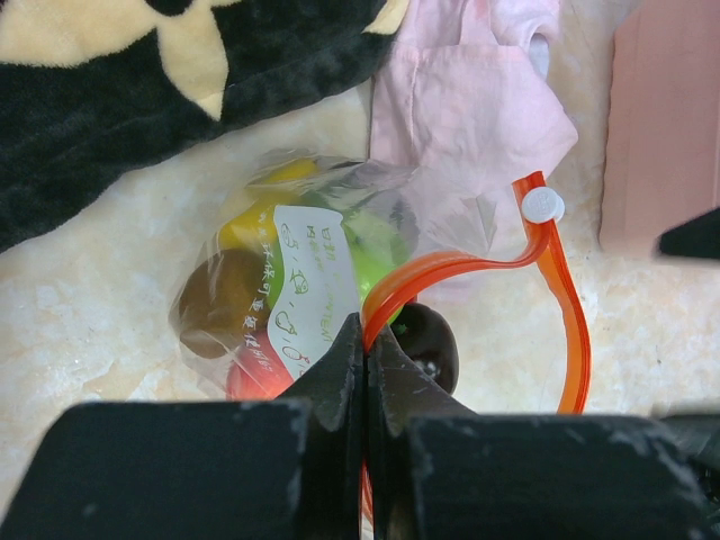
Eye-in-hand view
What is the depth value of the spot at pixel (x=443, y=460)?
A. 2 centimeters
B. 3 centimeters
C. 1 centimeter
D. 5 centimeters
B.
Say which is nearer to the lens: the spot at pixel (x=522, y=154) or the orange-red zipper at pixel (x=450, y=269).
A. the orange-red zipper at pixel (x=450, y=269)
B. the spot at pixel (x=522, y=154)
A.
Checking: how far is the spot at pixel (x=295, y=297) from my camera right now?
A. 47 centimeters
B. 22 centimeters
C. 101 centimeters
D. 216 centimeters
B.
